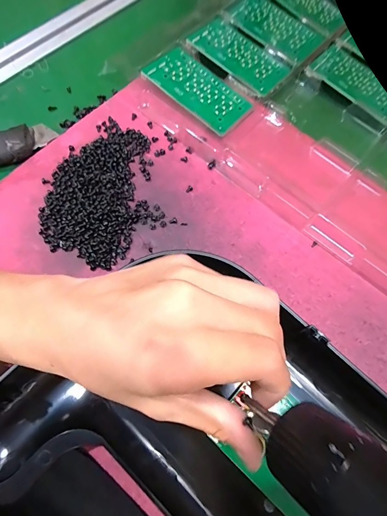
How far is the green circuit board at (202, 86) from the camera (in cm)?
31.6
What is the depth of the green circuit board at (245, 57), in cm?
34.1
